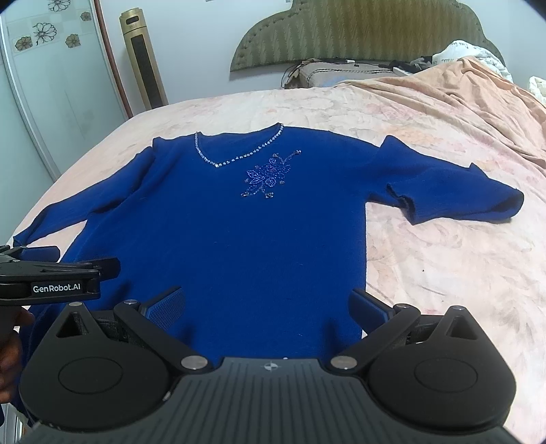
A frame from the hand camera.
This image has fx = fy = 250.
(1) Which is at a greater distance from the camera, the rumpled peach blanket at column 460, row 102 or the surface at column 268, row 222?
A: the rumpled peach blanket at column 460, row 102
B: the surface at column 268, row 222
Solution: A: the rumpled peach blanket at column 460, row 102
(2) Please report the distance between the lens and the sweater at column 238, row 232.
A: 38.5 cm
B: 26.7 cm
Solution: B: 26.7 cm
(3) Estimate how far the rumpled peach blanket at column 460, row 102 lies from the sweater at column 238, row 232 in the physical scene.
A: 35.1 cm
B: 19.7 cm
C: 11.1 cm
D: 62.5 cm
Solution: D: 62.5 cm
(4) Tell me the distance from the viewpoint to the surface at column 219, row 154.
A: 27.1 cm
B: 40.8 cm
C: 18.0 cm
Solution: B: 40.8 cm
